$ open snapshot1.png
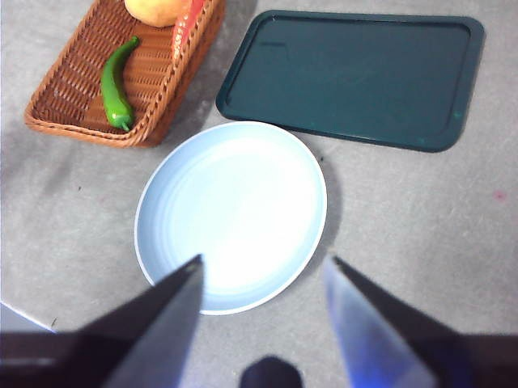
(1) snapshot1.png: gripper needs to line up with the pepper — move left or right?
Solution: left
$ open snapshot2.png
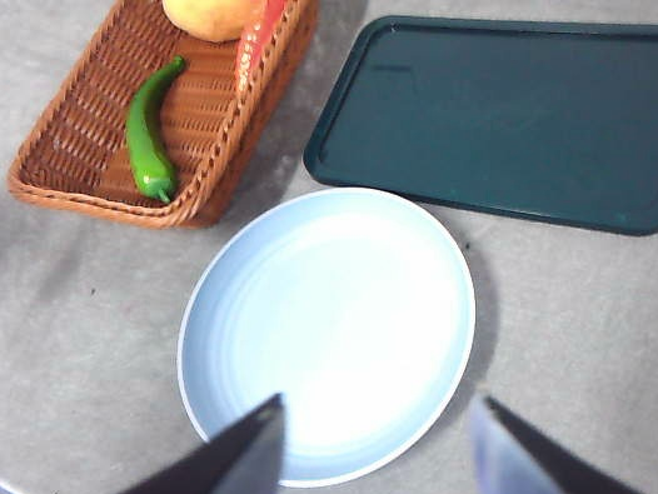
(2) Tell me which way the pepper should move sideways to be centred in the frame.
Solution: right
